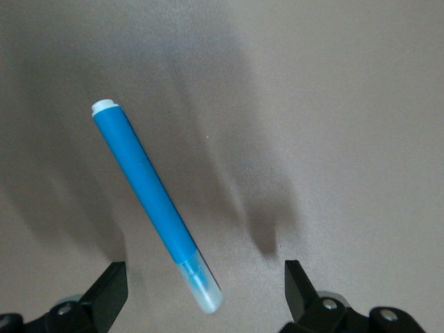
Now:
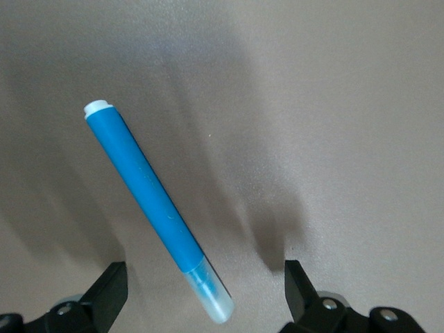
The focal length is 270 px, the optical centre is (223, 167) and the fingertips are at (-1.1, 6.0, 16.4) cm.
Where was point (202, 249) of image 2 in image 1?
[195, 243]
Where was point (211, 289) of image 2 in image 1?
[202, 281]
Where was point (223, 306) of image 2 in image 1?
[212, 298]
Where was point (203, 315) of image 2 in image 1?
[194, 305]
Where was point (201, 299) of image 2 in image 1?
[192, 290]
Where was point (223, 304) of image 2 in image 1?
[213, 296]
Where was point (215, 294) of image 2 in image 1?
[205, 286]
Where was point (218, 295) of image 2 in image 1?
[208, 286]
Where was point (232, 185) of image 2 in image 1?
[226, 184]
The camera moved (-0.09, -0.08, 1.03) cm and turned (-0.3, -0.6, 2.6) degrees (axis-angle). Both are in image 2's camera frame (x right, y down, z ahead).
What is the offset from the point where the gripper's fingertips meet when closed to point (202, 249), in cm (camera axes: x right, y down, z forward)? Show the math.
Same point in image 1: (195, 243)
Lens distortion: small
Without the rotation = (195, 243) rotated by (0.3, 0.6, -2.6) degrees = (201, 243)
Disparity in y = 243 - 249 = -6 px, too small to triangulate
Estimated depth ≈ 15.1 cm
Right of the camera = (x - centre x) * depth / focal length = (202 - 223) * 15.1 / 270 = -1.2 cm
Down from the camera = (y - centre y) * depth / focal length = (249 - 167) * 15.1 / 270 = 4.6 cm
Offset = (right, down, depth) - fingertips = (-1.2, 4.6, 15.1) - (-1.1, 6.0, 16.4) = (-0.1, -1.4, -1.3) cm
Between the fingers? maybe
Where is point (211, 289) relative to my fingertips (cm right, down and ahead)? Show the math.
Same point in image 1: (202, 281)
Lens distortion: small
Without the rotation = (202, 281) rotated by (0.3, 0.6, -2.6) degrees = (210, 280)
Disparity in y = 280 - 289 = -9 px, too small to triangulate
Estimated depth ≈ 14.6 cm
Right of the camera = (x - centre x) * depth / focal length = (211 - 223) * 14.6 / 270 = -0.6 cm
Down from the camera = (y - centre y) * depth / focal length = (289 - 167) * 14.6 / 270 = 6.6 cm
Offset = (right, down, depth) - fingertips = (-0.6, 6.6, 14.6) - (-1.1, 6.0, 16.4) = (0.5, 0.6, -1.8) cm
Between the fingers? yes
